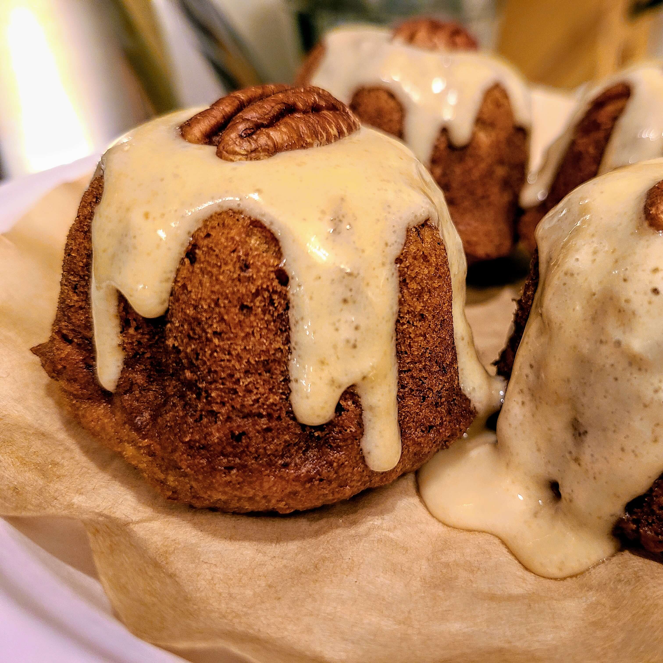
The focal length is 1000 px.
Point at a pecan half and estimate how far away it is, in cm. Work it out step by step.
Position in the image: (270, 122)
Edge pixels: (181, 131), (352, 114)
Span in pixels = sqrt((352 - 181)**2 + (131 - 114)**2) = 172 px
Actual span ~ 2.7 cm
Distance from the camera = focal length * actual span / span in pixels = 1000 * 2.7 / 172 = 15.7 cm
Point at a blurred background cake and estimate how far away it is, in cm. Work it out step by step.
Position in the image: (440, 115)
Edge pixels: (359, 28), (516, 211)
Span in pixels = sqrt((516 - 359)**2 + (211 - 28)**2) = 241 px
Actual span ~ 5.3 cm
Distance from the camera = focal length * actual span / span in pixels = 1000 * 5.3 / 241 = 22.0 cm
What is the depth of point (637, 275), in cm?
14.4
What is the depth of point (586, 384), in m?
0.150
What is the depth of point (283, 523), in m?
0.159
